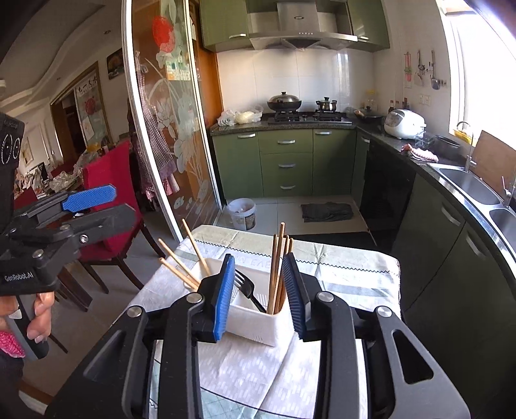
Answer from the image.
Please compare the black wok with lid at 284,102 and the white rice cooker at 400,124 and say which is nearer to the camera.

the white rice cooker

